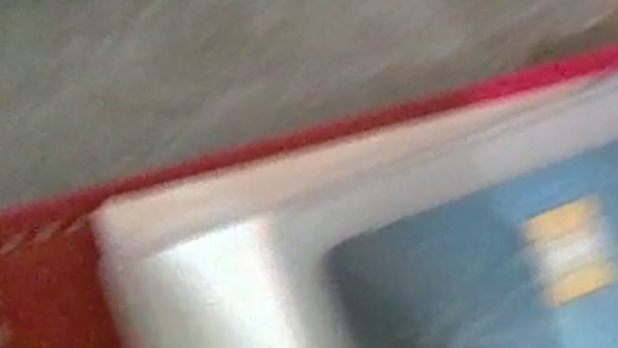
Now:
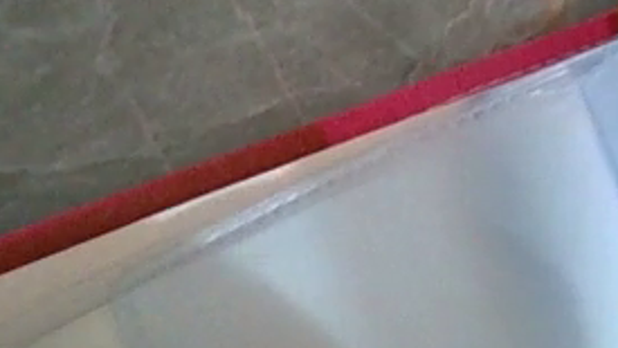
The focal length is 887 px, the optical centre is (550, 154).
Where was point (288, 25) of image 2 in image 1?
[404, 2]
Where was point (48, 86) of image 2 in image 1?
[219, 39]
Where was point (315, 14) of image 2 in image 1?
out of view
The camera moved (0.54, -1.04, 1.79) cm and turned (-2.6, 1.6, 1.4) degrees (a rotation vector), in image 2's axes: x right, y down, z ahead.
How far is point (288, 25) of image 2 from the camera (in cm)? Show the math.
In image 1: (404, 2)
Lens distortion: small
Corrected for the turn = (404, 2) rotated by (2.6, -1.6, -1.4) degrees = (373, -37)
Disparity in x = 373 − 288 = 85 px
Pixels from centre = 373 − 550 = -177 px
Depth = (focal length × move right − pixels from centre × move ahead) / disparity = (887 × 0.54 − (-177) × 1.79) / 85 = (478.98 − (-316.83)) / 85 = 795.81 / 85 = 9.4 cm
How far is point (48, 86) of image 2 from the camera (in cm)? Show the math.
In image 1: (219, 39)
Lens distortion: small
Corrected for the turn = (219, 39) rotated by (2.6, -1.6, -1.4) degrees = (185, 5)
Disparity in x = 185 − 48 = 137 px
Pixels from centre = 185 − 550 = -365 px
Depth = (focal length × move right − pixels from centre × move ahead) / disparity = (887 × 0.54 − (-365) × 1.79) / 137 = (478.98 − (-653.35)) / 137 = 1132.33 / 137 = 8.3 cm
